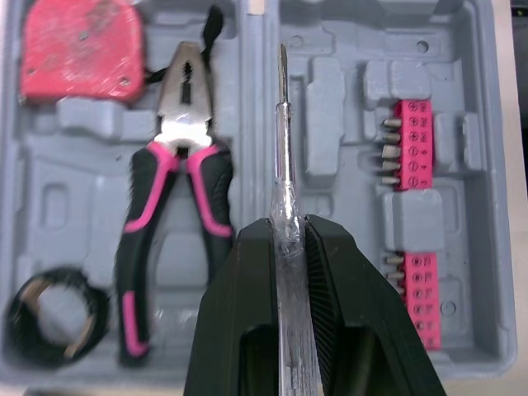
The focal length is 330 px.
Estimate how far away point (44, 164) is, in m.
0.170
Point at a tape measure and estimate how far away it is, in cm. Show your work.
Pixel: (79, 45)
Edges: (22, 48), (144, 51)
Apparent size = sqrt((144 - 22)^2 + (51 - 48)^2) = 122 px
Actual size ≈ 6.0 cm
Depth = focal length * actual size / apparent size = 330 * 6.0 / 122 = 16.2 cm
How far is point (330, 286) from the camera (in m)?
0.065
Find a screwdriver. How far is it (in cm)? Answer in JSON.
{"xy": [282, 124], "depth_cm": 10.9}
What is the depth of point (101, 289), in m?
0.161
